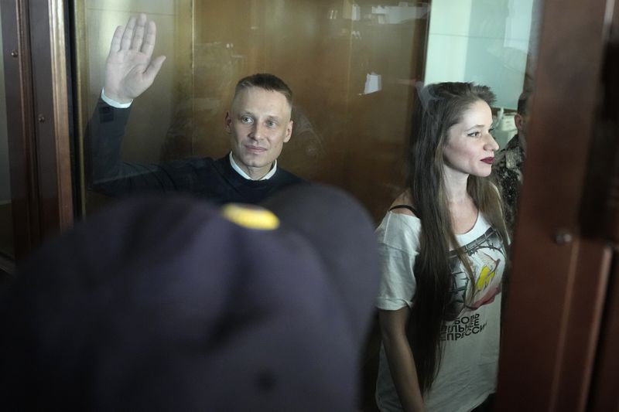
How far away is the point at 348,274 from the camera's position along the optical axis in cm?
45

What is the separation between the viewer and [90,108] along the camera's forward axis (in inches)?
47.2

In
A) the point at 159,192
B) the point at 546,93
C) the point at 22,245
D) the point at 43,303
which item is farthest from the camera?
the point at 22,245

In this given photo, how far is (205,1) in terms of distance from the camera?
110cm

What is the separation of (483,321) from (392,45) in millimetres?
397

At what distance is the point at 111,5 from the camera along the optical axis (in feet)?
3.78

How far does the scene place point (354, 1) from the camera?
89 centimetres

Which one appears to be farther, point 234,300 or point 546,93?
point 546,93

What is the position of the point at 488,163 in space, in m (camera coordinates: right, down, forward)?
(0.22, -0.05, 0.73)

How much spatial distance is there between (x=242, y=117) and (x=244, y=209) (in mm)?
638

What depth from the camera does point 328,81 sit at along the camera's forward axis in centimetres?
96

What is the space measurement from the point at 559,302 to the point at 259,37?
667mm

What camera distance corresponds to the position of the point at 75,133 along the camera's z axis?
3.97 feet

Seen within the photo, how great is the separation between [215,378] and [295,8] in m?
0.78

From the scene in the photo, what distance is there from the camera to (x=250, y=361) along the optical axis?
0.34 m

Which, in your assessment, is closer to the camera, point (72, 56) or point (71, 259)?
point (71, 259)

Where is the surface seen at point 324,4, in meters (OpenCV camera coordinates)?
(0.02, -0.31, 0.94)

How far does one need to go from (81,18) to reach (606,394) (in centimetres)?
107

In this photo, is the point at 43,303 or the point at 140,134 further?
the point at 140,134

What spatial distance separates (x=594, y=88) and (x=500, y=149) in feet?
0.56

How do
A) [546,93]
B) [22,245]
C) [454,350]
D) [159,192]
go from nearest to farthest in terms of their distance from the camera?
[546,93]
[454,350]
[159,192]
[22,245]

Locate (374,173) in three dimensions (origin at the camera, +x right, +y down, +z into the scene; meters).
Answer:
(0.09, -0.05, 0.87)

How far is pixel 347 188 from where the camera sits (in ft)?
2.87
